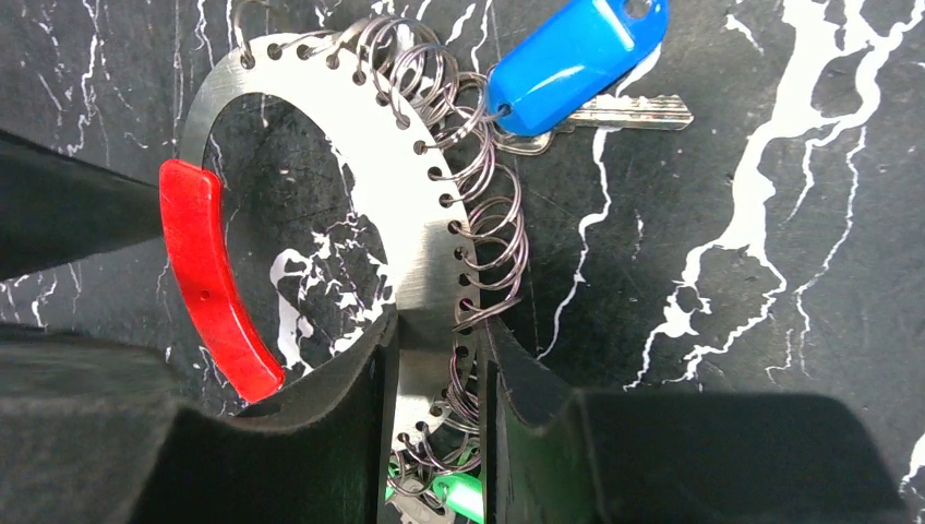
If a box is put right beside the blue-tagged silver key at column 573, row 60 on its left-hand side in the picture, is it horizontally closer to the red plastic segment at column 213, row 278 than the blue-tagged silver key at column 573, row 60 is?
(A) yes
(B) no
A
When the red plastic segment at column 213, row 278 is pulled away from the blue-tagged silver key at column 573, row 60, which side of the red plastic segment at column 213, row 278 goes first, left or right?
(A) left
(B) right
A
